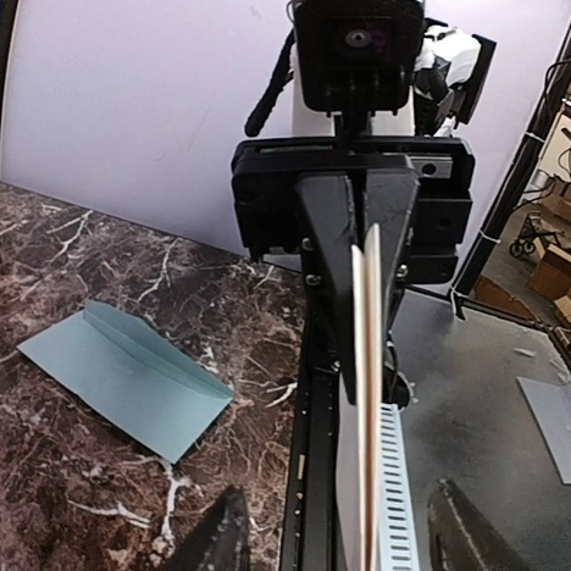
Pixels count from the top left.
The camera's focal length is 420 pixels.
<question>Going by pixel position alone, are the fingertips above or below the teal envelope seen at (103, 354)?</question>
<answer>below</answer>
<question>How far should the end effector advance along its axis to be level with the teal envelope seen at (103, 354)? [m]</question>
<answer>0.270</answer>
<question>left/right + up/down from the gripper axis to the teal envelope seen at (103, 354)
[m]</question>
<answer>left by 0.248; down by 0.149</answer>
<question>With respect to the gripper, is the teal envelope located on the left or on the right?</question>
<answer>left</answer>
